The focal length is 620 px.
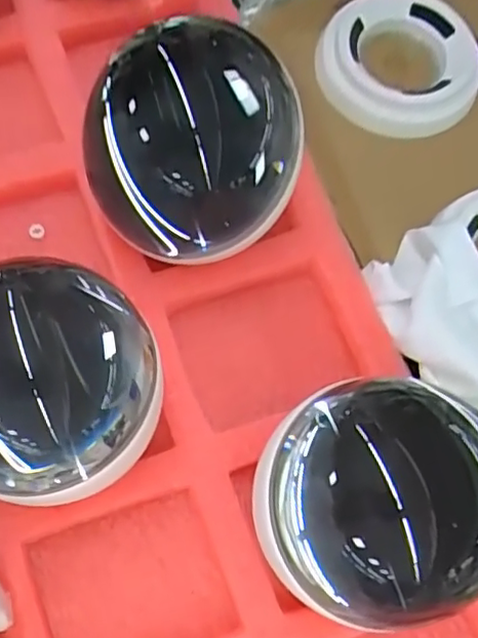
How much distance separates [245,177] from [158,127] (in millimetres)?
34

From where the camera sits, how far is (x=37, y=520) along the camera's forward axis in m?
0.20

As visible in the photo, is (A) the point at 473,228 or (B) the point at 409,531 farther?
(A) the point at 473,228

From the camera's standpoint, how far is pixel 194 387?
239 mm

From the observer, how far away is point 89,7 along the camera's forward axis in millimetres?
303

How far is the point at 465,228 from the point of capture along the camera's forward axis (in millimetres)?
273

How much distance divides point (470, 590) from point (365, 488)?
41 millimetres

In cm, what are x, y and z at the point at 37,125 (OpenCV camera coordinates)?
(-8.5, -7.7, 27.4)

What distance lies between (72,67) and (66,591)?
0.773 feet

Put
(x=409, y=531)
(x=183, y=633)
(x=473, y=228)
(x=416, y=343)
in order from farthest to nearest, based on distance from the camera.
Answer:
(x=473, y=228), (x=416, y=343), (x=183, y=633), (x=409, y=531)

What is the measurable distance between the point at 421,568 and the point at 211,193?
0.14m

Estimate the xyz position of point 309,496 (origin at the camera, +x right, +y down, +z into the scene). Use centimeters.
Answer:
(2.1, 5.4, 18.0)

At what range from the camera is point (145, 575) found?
0.21 meters

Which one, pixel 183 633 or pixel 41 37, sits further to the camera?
pixel 41 37

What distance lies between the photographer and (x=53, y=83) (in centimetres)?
30.5

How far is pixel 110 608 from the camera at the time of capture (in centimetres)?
20.1

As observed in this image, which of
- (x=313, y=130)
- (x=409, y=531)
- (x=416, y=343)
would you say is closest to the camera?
(x=409, y=531)

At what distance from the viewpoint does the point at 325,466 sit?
0.18 metres

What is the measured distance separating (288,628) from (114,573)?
0.213 feet

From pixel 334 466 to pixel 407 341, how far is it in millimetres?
80

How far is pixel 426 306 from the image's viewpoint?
0.25 metres

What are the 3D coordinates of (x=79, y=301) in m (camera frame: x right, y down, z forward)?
(-0.047, -0.004, 0.182)

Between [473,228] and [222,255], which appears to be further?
[473,228]
